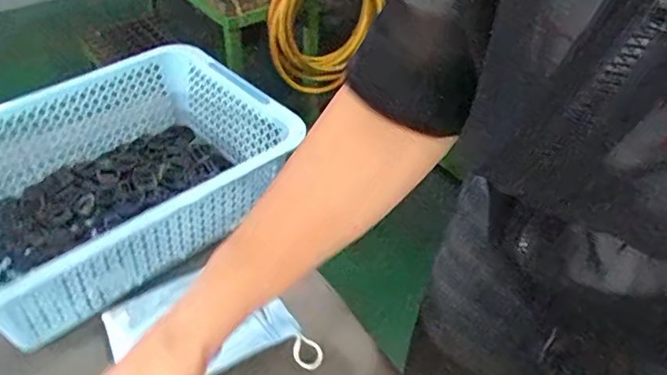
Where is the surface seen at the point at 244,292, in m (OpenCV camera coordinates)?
(-0.056, 0.066, 0.339)

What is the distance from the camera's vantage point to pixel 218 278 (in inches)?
13.23

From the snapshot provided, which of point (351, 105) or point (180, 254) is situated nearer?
point (351, 105)

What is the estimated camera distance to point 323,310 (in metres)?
0.544

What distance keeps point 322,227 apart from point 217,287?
0.077 m

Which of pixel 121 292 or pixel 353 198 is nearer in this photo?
pixel 353 198

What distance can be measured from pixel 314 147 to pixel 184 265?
30.5 cm

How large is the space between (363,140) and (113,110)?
0.493 meters

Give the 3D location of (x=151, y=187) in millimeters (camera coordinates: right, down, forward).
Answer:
(-235, 0, 685)

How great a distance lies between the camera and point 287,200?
358mm

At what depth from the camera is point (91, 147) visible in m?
0.718

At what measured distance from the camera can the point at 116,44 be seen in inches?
79.57

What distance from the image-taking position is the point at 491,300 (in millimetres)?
472

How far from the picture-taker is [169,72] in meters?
0.753

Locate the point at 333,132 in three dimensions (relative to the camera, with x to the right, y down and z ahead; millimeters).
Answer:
(-1, -37, 363)

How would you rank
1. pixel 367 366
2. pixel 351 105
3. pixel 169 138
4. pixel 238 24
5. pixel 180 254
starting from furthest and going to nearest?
pixel 238 24
pixel 169 138
pixel 180 254
pixel 367 366
pixel 351 105

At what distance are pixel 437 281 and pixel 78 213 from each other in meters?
0.429

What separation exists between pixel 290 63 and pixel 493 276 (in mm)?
1185

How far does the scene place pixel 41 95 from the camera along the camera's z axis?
0.650m

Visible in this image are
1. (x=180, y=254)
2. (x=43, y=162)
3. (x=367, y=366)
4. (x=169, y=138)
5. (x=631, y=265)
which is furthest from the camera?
(x=169, y=138)

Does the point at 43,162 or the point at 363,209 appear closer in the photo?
the point at 363,209

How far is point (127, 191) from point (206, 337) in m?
0.403

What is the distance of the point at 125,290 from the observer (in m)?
0.557
